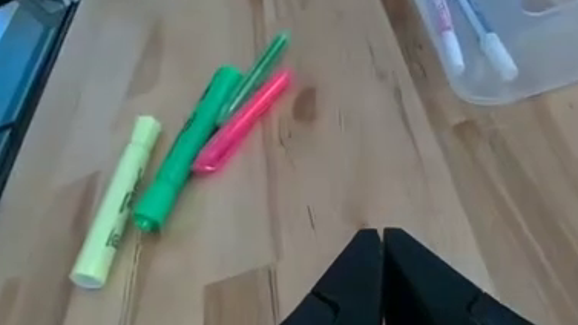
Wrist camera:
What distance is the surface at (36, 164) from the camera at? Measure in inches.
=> ~15.8 inches.
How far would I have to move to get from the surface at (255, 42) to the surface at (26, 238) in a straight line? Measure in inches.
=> ~8.1 inches.
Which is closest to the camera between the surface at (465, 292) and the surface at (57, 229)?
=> The surface at (465, 292).
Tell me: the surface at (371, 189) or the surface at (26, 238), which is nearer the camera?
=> The surface at (371, 189).
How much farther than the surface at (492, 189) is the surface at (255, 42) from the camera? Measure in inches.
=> ~6.4 inches.
